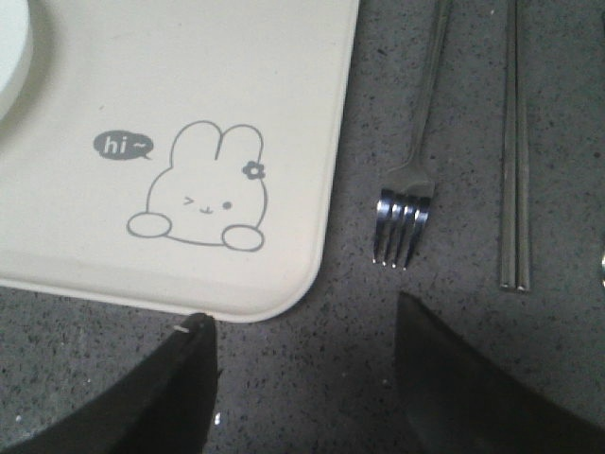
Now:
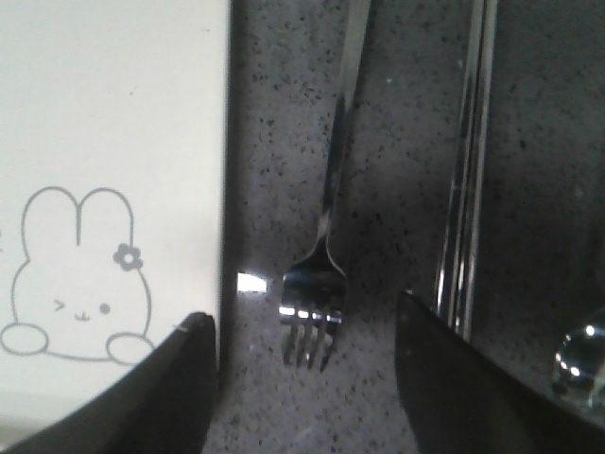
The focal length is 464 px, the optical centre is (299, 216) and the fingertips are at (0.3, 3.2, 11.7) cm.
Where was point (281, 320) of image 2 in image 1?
[375, 219]
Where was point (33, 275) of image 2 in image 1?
[172, 178]
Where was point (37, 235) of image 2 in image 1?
[183, 151]
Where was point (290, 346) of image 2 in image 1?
[381, 236]
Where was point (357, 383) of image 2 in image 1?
[437, 281]
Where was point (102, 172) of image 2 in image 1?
[245, 115]
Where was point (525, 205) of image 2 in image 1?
[558, 159]
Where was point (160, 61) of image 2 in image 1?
[298, 57]
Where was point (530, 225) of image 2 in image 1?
[565, 172]
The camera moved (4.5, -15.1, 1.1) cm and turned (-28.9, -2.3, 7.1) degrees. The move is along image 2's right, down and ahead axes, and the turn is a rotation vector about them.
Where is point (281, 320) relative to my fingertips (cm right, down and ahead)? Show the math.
Match in image 1: (375, 219)
Lens distortion: small
With the camera's turn undone = (375, 219) rotated by (28.9, 2.3, -7.1) degrees = (391, -50)
Parallax in y = -50 - 320 = -370 px
Pixels from centre = -50 - 216 = -266 px
Depth = (focal length × move down - pixels from centre × move ahead) / parallax = (464 × (-15.1) - (-266) × 1.1) / (-370) = (-7006.4 - (-292.6)) / (-370) = -6713.8 / (-370) = 18.1 cm
Right of the camera = (x - centre x) × depth / focal length = (281 - 299) × 18.1 / 464 = -0.7 cm
Down from the camera = (y - centre y) × depth / focal length = (320 - 216) × 18.1 / 464 = 4.1 cm
Offset = (right, down, depth) - fingertips = (-0.7, 4.1, 18.1) - (0.3, 3.2, 11.7) = (-1.0, 0.9, 6.4) cm
Would the fingertips close on that exact spot? no
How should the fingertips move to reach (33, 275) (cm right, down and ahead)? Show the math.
Match in image 1: (172, 178)
Lens distortion: small
With the camera's turn undone = (172, 178) rotated by (28.9, 2.3, -7.1) degrees = (150, -69)
Parallax in y = -69 - 275 = -344 px
Pixels from centre = -69 - 216 = -285 px
Depth = (focal length × move down - pixels from centre × move ahead) / parallax = (464 × (-15.1) - (-285) × 1.1) / (-344) = (-7006.4 - (-313.5)) / (-344) = -6692.9 / (-344) = 19.5 cm
Right of the camera ≈ -11.0 cm
Down from the camera ≈ 2.5 cm
Offset = (right, down, depth) - fingertips = (-11.0, 2.5, 19.5) - (0.3, 3.2, 11.7) = (-11.3, -0.7, 7.8) cm
Would the fingertips close on that exact spot? no
